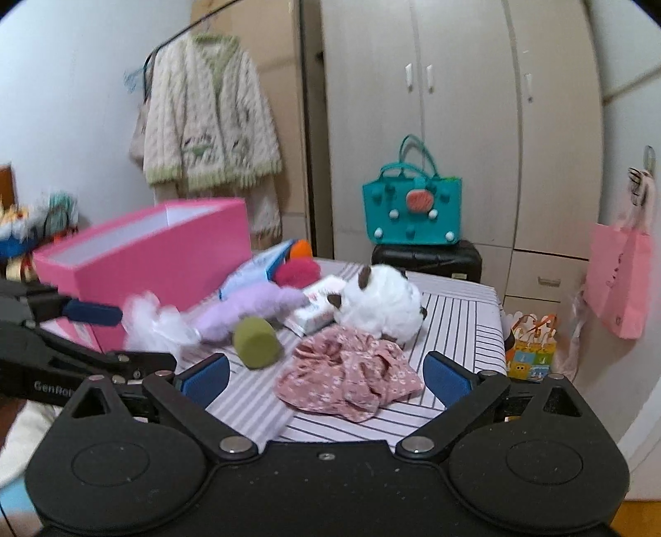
Operator: hey, quick one: if someone slid the light blue soft tissue pack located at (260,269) over to the teal bag located at (412,205), would it be getting closer to the camera or farther from it?
a. farther b. closer
Robot: a
Operator: Taking the teal bag located at (412,205) as the reference, is the white plush toy closer or farther from the camera's point of view?
a. farther b. closer
Robot: b
Operator: Moving the black suitcase located at (460,262) so it sits at the pink box located at (177,250): farther from the camera, or closer to the camera?
a. closer b. farther
Robot: a
Operator: Imagine someone sliding the white plush toy over to the light blue soft tissue pack. Right or left, in the image?
a. right b. left
Robot: b
Operator: Is the white plush toy narrow enough for the fingers, given they open to 10 cm?
a. Yes b. No
Robot: a
Operator: Relative to the light blue soft tissue pack, which way is the black suitcase located at (460,262) in the photo: right or left?
a. right b. left
Robot: a
Operator: in the frame, does the black suitcase located at (460,262) sit left or right of the pink box located at (177,250)?
a. left b. right
Robot: b
Operator: For a robot that picked up the teal bag located at (412,205), which way would it carry it to reach the pink box located at (177,250), left or right in the frame?
a. right b. left
Robot: b
